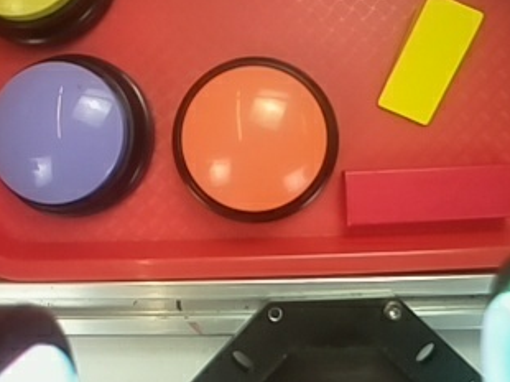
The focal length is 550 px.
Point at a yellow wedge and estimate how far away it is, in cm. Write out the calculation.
Location: (430, 58)
Opposite edges: (401, 116), (457, 2)
Size in pixels = √((457 − 401)² + (116 − 2)²) = 127 px
Actual size ≈ 6.5 cm
Depth = focal length × actual size / size in pixels = 550 × 6.5 / 127 = 28.1 cm
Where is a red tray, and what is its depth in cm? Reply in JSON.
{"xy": [316, 236], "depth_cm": 29.1}
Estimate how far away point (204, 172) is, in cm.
26.5
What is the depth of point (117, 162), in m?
0.266
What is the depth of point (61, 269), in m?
0.279
